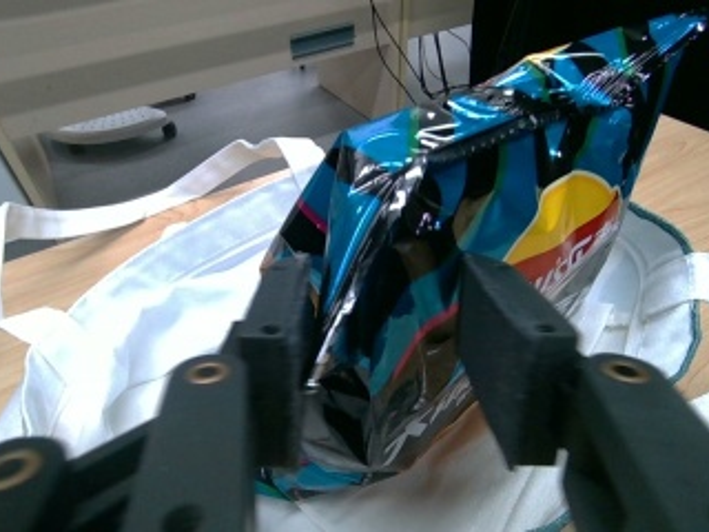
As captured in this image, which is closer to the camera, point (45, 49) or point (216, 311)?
point (216, 311)

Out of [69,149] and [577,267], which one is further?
[69,149]

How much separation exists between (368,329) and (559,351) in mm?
37

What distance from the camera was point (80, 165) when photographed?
64.37 inches

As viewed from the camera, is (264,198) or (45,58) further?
(45,58)

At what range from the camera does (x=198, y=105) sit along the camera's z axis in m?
1.959

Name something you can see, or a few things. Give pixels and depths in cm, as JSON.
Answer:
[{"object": "chip bag", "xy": [442, 211], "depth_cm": 9.7}, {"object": "tote bag", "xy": [140, 322], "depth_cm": 25.5}]

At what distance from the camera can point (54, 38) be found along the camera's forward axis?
1.066 meters

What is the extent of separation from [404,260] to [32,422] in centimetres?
17.4

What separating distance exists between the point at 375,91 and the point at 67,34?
0.975m

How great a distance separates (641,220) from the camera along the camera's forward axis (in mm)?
227

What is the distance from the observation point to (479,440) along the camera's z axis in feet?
0.773

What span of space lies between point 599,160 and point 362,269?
7.7 centimetres

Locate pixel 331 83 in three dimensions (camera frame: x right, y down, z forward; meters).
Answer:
(-0.096, -0.747, 1.962)

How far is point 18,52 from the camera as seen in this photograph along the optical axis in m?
1.045

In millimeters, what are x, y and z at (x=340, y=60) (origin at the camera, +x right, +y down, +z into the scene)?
(-56, -779, 1826)

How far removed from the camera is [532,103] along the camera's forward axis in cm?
11.2

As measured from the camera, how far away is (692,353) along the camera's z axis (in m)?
0.181
